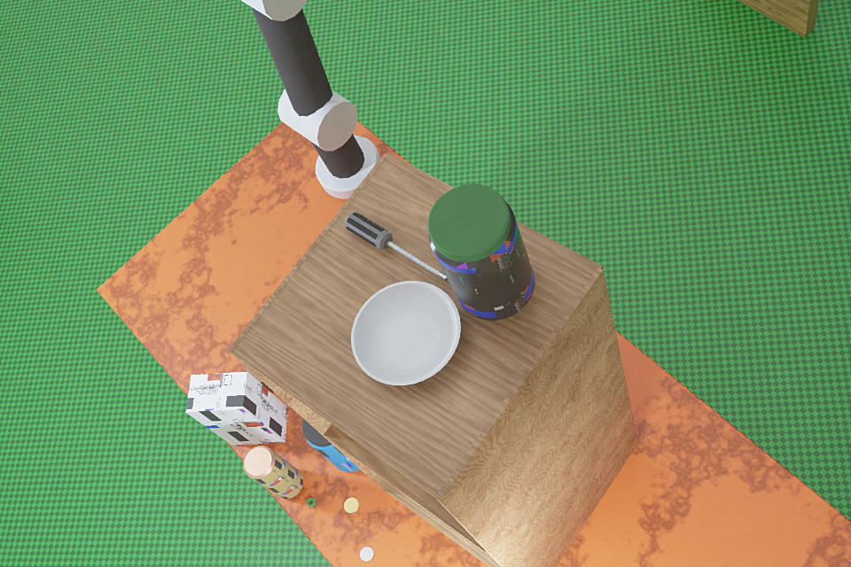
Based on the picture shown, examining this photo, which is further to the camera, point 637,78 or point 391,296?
point 637,78

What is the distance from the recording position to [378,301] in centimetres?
106.0

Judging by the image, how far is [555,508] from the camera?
1339mm

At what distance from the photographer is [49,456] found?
8.926ft

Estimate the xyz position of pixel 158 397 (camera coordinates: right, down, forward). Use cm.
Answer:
(-72.4, 30.8, 271.8)

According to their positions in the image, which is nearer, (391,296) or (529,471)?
(391,296)

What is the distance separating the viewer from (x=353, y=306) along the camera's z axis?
42.65 inches

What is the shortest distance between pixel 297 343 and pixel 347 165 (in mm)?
811

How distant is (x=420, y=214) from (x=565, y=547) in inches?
25.20

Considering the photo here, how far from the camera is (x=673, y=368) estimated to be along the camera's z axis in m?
2.401

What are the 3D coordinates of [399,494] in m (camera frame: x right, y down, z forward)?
(-0.042, 0.340, 1.612)

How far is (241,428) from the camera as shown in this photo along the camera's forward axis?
1.641 meters

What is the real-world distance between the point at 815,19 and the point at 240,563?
204.9 centimetres

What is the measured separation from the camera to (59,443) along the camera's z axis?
2731 mm

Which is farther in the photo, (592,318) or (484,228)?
(592,318)

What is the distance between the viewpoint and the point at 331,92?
67.12 inches

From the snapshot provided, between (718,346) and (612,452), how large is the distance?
104.3 centimetres
